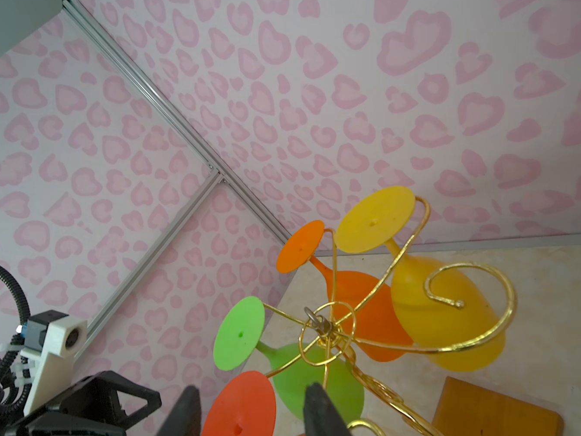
the surface at column 85, row 375 vs the surface at column 534, row 398 farther: surface at column 85, row 375
distance from camera to the surface at column 518, row 217 (centimeters): 56.9
camera depth of the surface at column 433, row 151 (centimeters): 55.7
